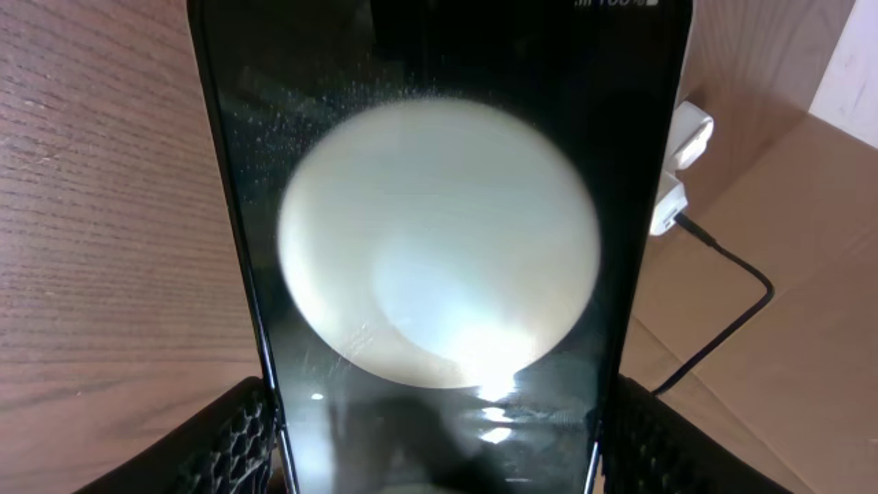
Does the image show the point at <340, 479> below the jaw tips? yes
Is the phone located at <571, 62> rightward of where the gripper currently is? yes
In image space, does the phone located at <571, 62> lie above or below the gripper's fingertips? above
